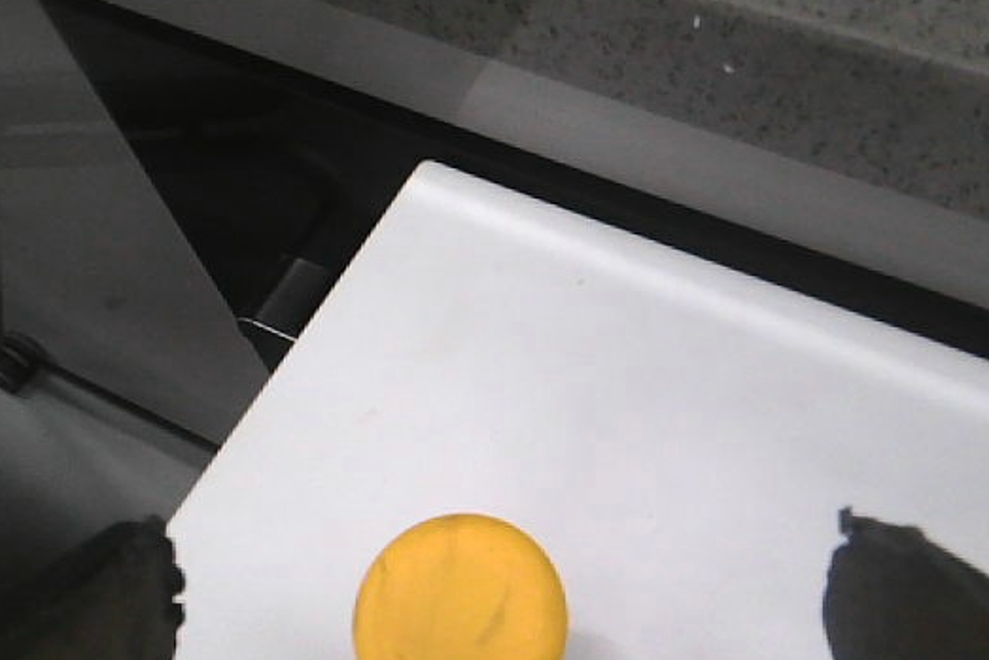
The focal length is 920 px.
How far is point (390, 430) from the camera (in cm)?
26.2
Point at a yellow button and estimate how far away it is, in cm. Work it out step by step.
Location: (460, 615)
Endpoints: (354, 625), (566, 625)
Apparent span = 566 − 354 = 212 px
Real span ≈ 3.7 cm
Distance = focal length × real span ÷ apparent span = 920 × 3.7 ÷ 212 = 16.1 cm
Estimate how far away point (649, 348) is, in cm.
26.9
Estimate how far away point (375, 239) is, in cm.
29.4
